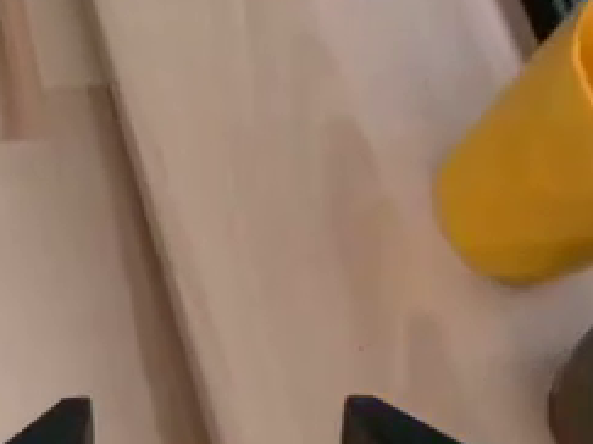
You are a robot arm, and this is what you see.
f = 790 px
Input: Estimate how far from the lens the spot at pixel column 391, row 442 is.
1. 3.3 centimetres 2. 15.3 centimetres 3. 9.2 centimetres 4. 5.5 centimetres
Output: 3
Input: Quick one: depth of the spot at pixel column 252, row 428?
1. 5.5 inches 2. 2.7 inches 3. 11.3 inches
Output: 3
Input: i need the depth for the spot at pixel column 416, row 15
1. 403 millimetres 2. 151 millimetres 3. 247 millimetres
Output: 1
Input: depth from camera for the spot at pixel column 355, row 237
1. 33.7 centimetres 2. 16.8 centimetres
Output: 1
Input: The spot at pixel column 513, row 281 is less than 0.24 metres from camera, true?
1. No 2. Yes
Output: 1
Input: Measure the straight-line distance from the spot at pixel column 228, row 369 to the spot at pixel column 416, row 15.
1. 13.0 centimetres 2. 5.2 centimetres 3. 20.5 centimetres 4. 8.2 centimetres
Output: 3
